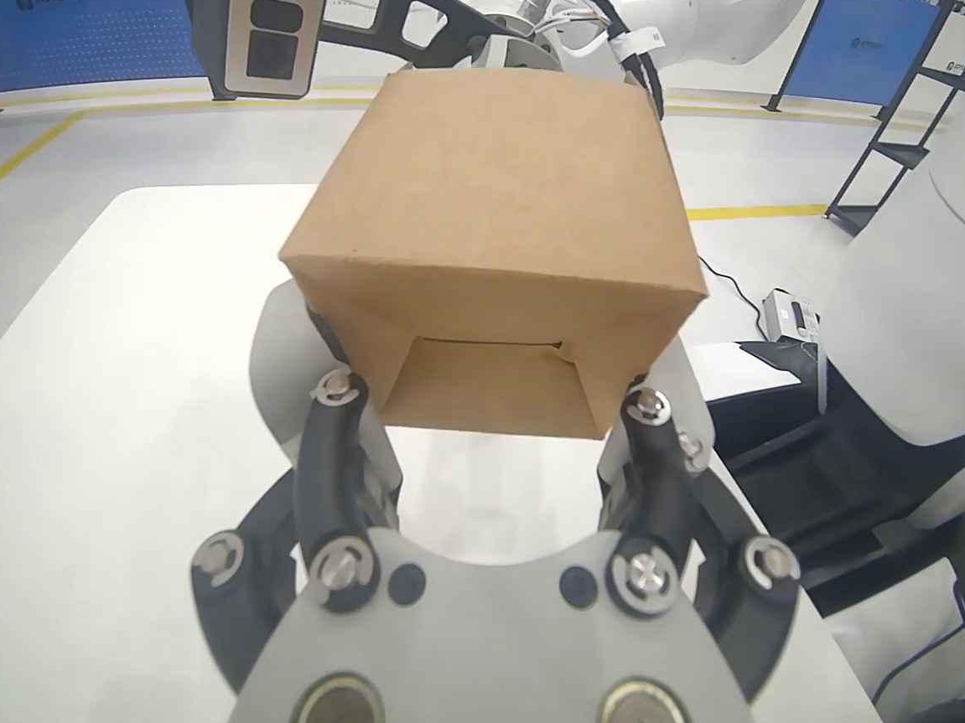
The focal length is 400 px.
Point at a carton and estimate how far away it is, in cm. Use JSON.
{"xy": [493, 205], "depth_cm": 8.4}
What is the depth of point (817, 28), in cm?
294.6
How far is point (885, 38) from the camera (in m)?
3.037
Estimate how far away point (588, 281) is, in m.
0.074
